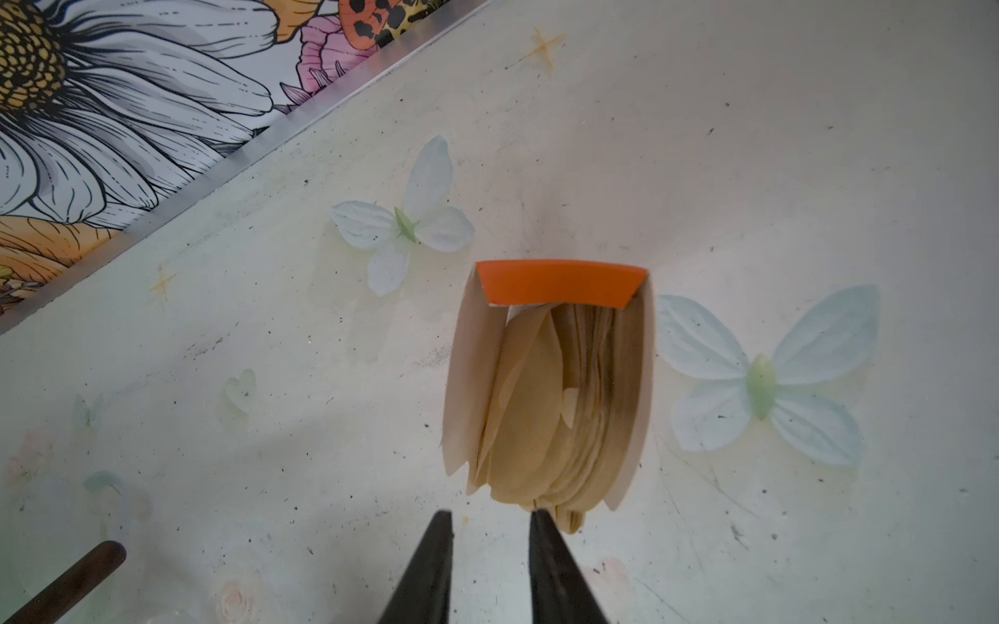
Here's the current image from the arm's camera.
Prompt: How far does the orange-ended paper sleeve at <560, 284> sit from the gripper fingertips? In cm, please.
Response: 7.0 cm

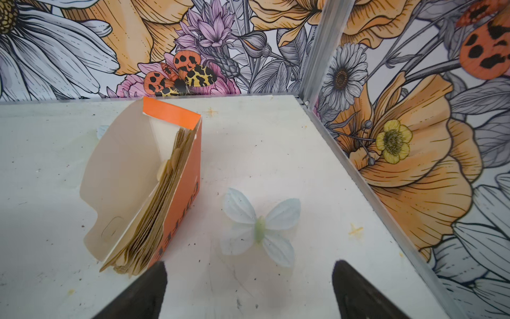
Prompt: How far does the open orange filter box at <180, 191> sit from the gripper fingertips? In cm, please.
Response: 8.7 cm

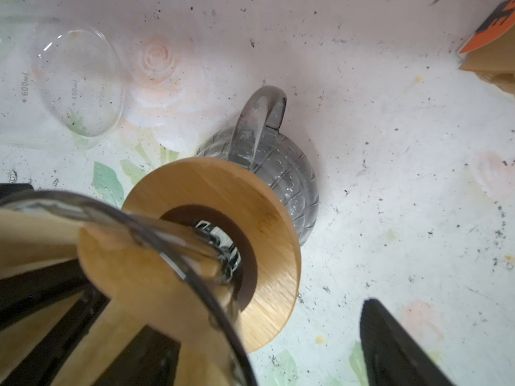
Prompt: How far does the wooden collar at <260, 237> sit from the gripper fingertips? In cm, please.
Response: 3.8 cm

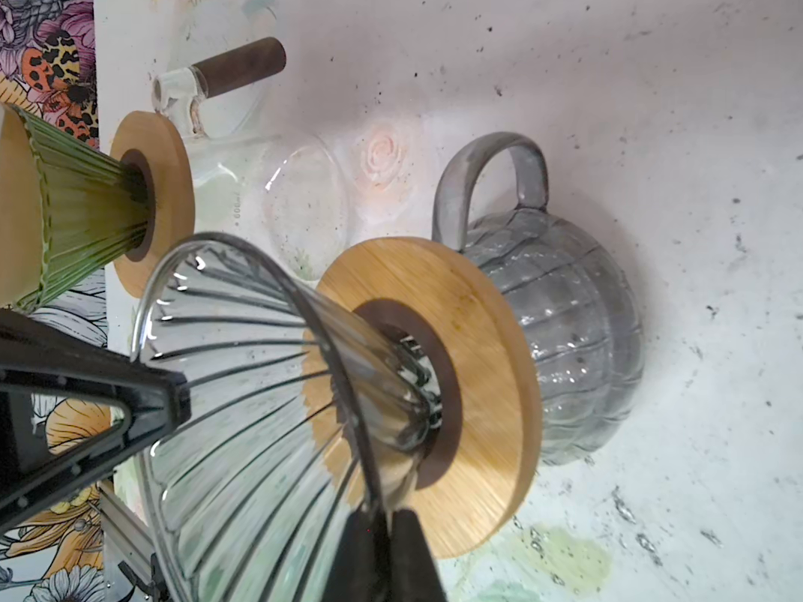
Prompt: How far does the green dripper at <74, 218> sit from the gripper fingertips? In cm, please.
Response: 20.5 cm

